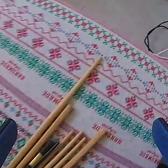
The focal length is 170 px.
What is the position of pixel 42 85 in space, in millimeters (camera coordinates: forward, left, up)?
(200, 51, -3)

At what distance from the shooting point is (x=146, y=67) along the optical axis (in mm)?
215

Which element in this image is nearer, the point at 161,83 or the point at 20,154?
the point at 20,154

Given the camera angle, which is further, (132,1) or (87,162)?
(132,1)

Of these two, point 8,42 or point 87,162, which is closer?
point 87,162

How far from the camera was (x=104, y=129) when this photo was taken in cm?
19.4

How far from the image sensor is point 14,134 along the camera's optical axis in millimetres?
106

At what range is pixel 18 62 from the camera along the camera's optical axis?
0.203 m

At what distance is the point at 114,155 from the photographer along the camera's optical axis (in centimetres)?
18.9

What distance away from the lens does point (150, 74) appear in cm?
21.3

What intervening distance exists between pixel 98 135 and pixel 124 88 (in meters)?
0.066

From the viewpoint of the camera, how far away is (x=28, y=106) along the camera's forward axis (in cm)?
19.3

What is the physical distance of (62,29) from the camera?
0.711 ft

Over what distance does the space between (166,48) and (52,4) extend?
1.478 feet

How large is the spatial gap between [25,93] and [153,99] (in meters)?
0.164

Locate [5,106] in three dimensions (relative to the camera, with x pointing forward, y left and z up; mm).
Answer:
(190, 98, -29)

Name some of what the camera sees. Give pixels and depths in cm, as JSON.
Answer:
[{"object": "table", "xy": [37, 49], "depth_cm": 20.8}]

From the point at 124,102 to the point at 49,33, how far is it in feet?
0.441
